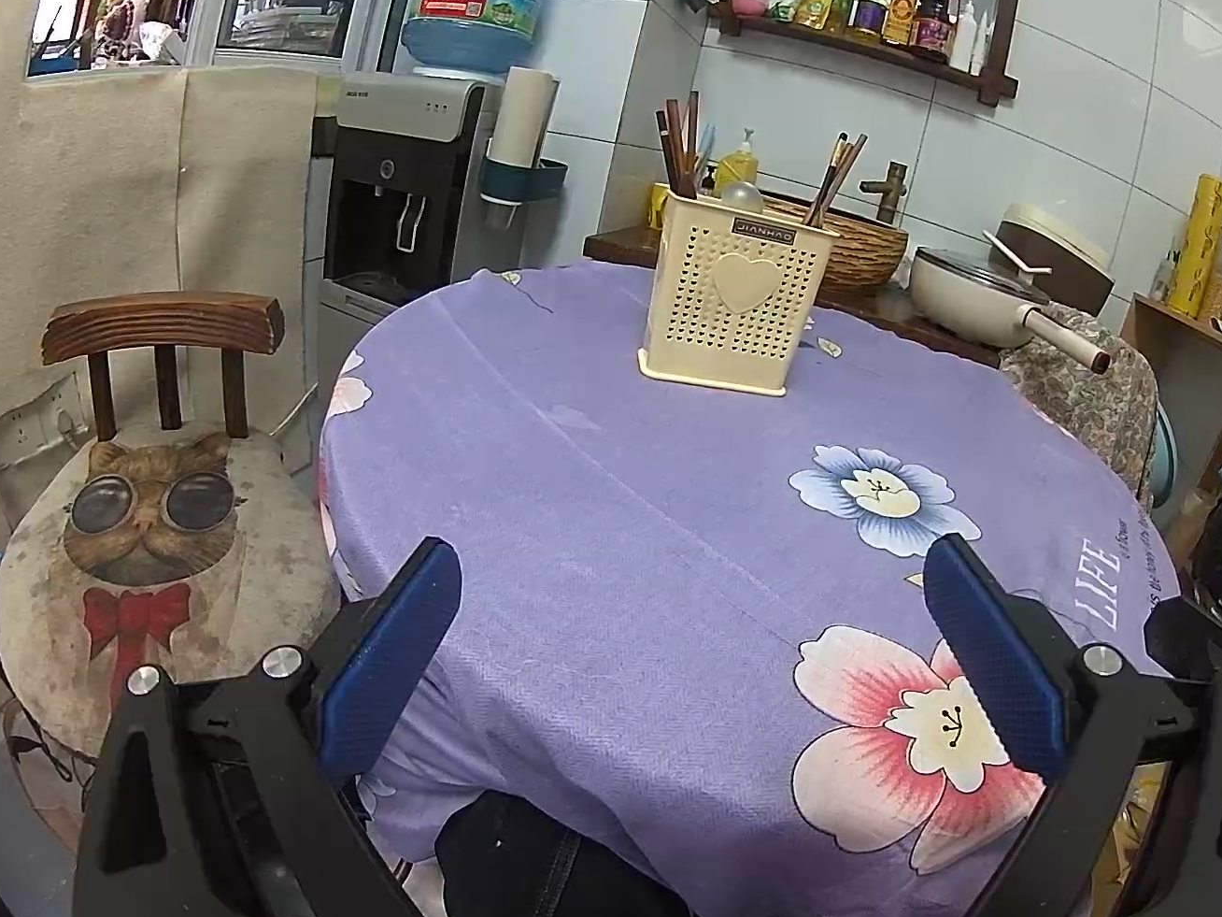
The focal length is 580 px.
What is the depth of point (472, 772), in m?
0.21
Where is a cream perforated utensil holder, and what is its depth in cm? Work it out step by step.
Location: (733, 278)
Edge pixels: (654, 283), (808, 312)
Apparent size = √((808 − 654)² + (312 − 283)²) = 157 px
Physical size ≈ 13.5 cm
Distance from the camera = focal length × physical size / apparent size = 580 × 13.5 / 157 = 49.9 cm
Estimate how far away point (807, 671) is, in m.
0.23
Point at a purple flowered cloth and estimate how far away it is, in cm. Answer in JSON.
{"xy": [697, 653], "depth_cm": 22.6}
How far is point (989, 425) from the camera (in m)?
0.55
